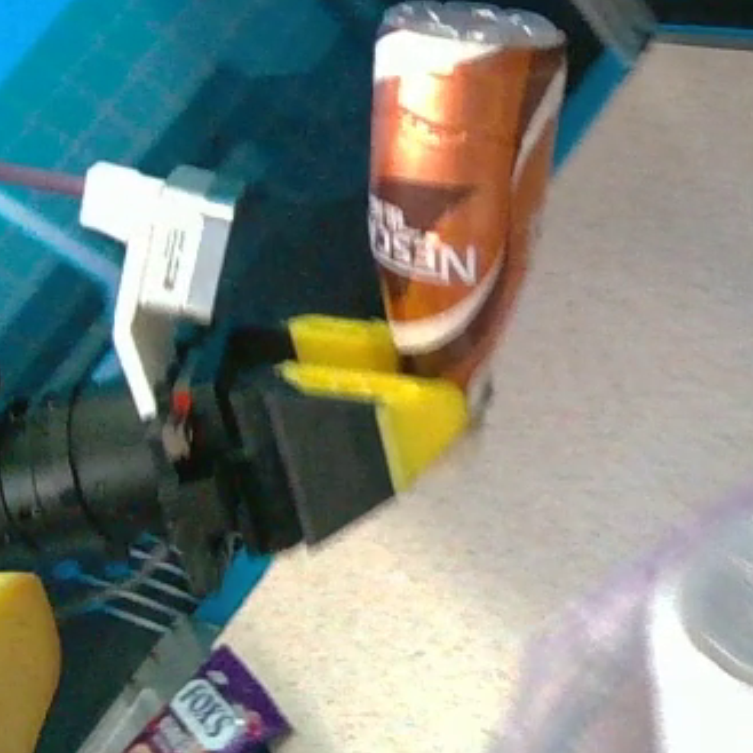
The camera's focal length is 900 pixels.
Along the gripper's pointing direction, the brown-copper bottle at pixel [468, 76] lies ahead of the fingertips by 19.1 centimeters.
